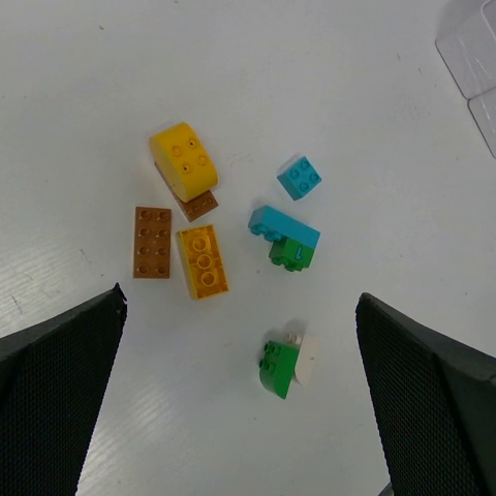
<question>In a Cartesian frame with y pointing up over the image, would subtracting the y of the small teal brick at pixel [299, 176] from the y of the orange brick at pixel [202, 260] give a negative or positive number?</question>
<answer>negative</answer>
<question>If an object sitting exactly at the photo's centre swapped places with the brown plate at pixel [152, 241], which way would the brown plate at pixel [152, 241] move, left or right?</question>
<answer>right</answer>
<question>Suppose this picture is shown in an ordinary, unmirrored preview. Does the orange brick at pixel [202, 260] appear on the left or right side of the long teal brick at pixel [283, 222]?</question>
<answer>left</answer>
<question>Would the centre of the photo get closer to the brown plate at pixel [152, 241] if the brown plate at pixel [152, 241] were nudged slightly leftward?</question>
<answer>no</answer>
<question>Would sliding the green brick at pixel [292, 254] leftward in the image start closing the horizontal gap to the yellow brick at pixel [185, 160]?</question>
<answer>yes</answer>
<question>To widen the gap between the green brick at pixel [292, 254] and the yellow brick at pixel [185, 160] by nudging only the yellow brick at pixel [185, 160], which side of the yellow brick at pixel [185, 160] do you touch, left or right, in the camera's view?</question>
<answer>right</answer>
